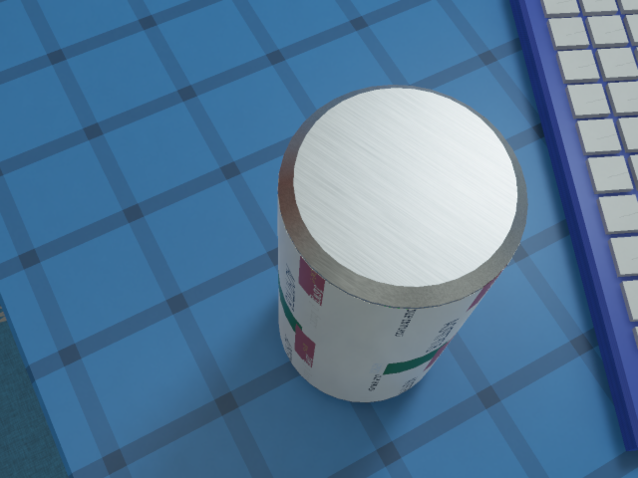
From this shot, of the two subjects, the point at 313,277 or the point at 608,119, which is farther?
the point at 608,119

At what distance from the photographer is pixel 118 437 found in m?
0.280

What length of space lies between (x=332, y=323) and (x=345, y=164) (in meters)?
0.046

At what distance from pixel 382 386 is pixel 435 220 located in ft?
0.309

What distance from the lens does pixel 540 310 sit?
12.16 inches

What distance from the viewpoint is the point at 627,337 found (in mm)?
291

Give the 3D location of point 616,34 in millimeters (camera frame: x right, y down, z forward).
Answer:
(140, -96, 349)

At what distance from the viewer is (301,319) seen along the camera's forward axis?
0.229 meters

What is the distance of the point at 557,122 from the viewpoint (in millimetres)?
330

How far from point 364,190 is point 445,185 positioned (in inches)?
0.83

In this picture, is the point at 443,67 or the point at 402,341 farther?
the point at 443,67

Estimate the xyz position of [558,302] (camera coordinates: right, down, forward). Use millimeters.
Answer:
(100, 27, 311)

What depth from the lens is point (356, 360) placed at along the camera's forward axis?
0.232 meters

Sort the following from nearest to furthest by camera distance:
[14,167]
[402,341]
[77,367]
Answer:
[402,341], [77,367], [14,167]

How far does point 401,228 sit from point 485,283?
0.082ft

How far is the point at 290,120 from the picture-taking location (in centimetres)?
34.1

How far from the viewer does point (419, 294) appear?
0.592ft
